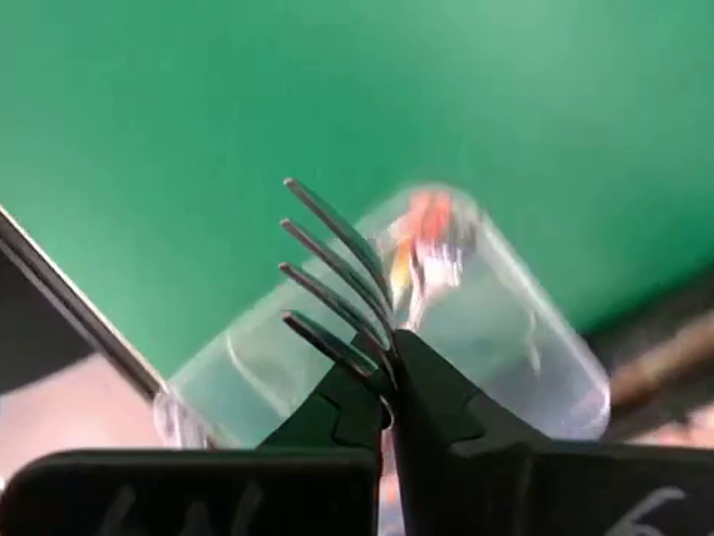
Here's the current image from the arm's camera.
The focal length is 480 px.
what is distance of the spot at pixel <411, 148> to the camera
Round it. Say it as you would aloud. twenty-seven centimetres
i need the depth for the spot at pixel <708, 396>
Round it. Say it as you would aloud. twenty-seven centimetres
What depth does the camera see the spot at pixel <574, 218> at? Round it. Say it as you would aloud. twenty-seven centimetres
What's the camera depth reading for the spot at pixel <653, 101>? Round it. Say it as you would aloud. twenty-four centimetres
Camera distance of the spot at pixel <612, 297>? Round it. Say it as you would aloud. twenty-eight centimetres
